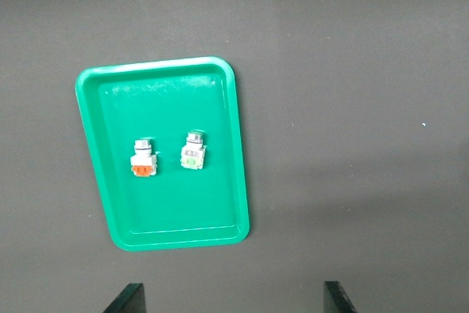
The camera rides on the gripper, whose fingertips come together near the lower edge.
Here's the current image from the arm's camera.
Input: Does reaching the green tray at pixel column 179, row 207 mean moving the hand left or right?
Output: Left
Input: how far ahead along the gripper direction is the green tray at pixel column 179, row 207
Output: 424 mm
